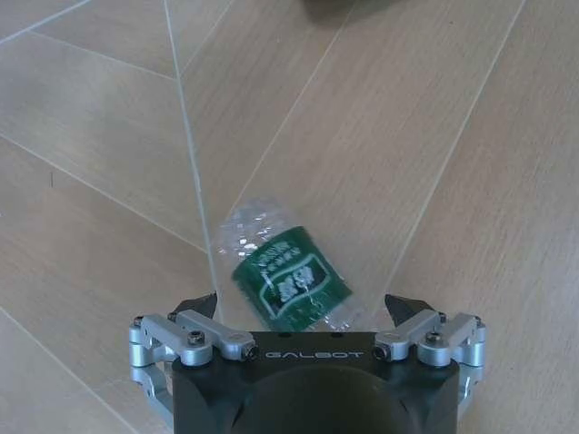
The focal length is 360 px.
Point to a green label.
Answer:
(287, 276)

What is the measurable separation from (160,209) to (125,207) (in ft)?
0.129

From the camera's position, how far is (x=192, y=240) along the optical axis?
1.010 ft

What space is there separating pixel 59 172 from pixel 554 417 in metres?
0.466

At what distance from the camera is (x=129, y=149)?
36.1 cm

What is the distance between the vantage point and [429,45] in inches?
12.20

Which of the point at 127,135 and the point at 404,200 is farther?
the point at 127,135

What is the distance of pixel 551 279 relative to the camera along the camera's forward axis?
0.231m

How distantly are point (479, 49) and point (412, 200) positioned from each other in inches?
5.70

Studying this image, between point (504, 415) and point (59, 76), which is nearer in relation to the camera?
point (504, 415)

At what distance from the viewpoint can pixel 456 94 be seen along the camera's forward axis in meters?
0.289

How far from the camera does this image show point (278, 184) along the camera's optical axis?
0.304 meters

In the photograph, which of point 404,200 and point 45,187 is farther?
point 45,187

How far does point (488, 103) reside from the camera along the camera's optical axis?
280 mm

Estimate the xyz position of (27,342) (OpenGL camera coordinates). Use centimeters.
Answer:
(-23.8, -11.5, -31.6)

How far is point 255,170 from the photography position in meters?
0.314

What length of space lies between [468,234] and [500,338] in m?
0.071

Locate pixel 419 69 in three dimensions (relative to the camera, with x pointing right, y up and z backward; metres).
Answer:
(0.111, 0.127, -0.305)
